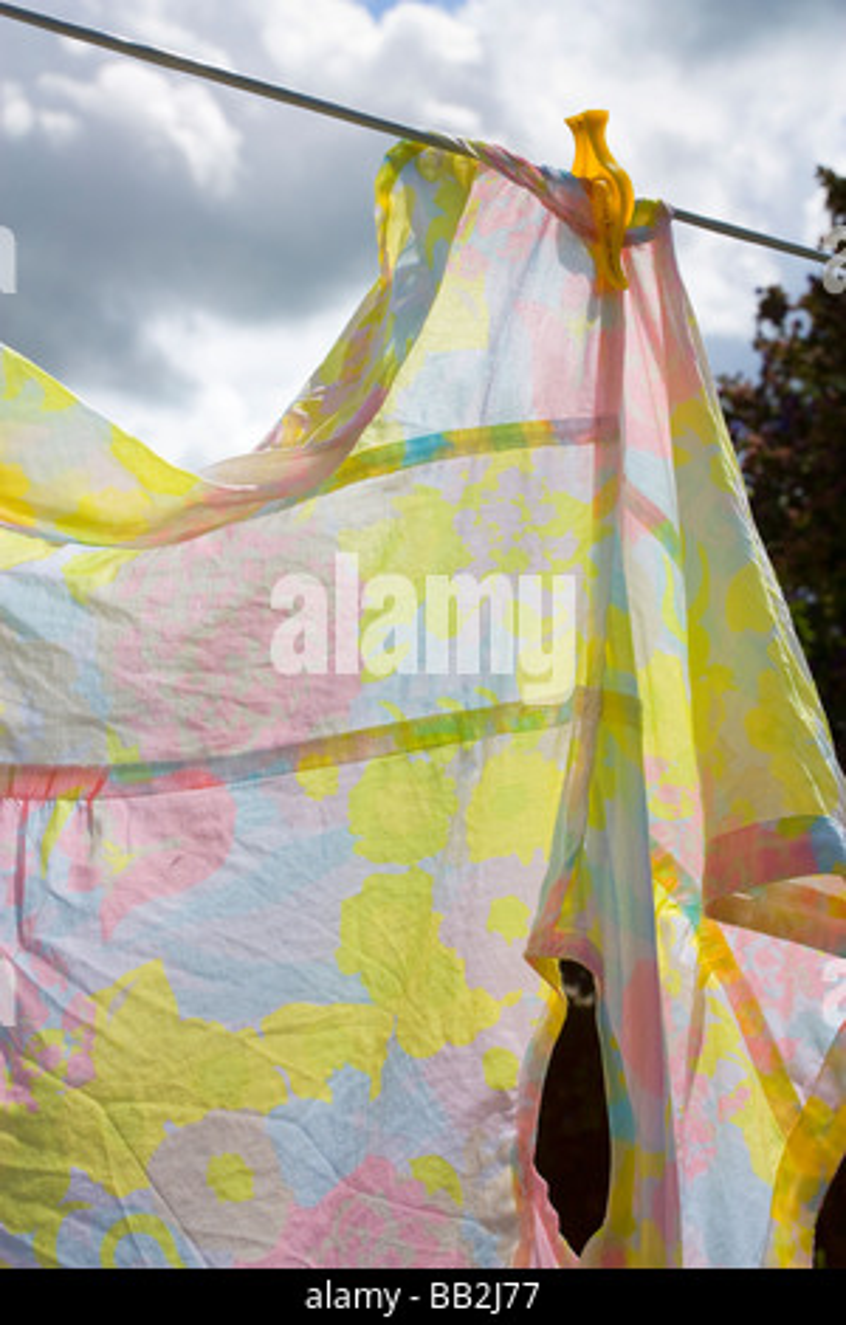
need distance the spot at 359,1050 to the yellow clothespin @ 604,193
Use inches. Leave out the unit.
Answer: 14.0
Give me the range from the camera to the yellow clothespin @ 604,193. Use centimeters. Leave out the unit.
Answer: 89.5
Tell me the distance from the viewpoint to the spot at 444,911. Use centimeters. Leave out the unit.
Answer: 82.9
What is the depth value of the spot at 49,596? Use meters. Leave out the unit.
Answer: 0.852
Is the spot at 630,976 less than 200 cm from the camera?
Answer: yep
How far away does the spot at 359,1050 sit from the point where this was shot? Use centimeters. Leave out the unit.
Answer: 81.1
